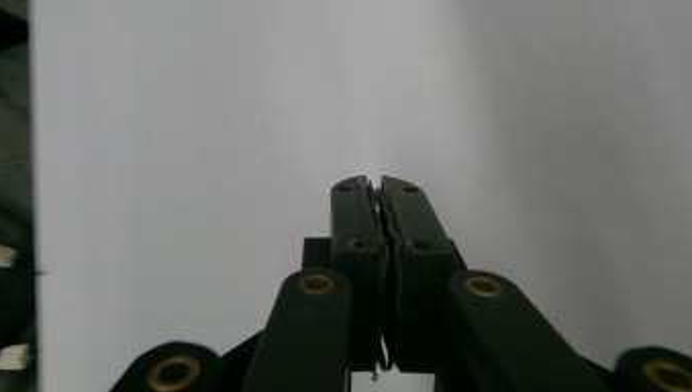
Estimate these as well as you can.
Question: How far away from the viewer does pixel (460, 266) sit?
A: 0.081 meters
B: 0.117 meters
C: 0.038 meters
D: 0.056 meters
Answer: A

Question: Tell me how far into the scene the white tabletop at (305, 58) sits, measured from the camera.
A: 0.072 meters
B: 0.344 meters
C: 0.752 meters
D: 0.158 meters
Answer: D

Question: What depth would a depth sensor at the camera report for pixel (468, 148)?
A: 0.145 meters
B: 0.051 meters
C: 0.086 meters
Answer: A

